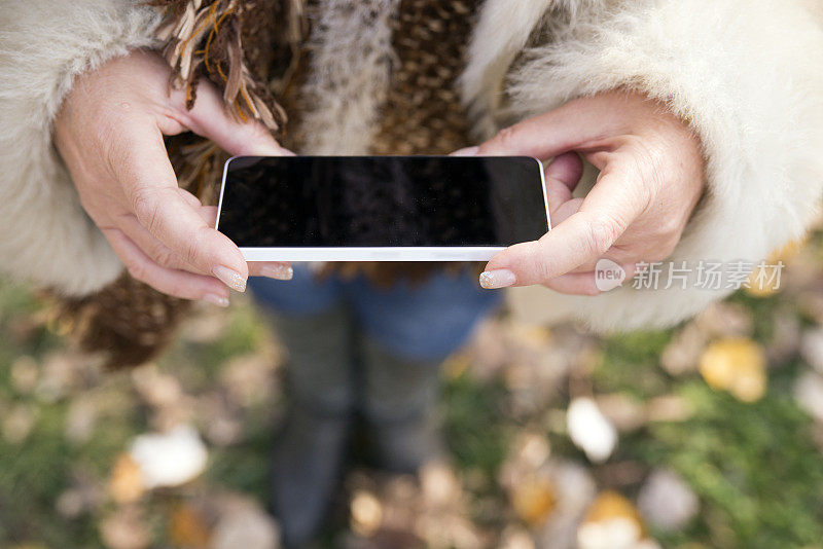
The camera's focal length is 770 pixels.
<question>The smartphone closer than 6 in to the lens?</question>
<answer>No</answer>
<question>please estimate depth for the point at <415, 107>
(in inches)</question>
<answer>Approx. 14 in</answer>
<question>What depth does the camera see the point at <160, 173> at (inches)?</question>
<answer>Approx. 12 in</answer>
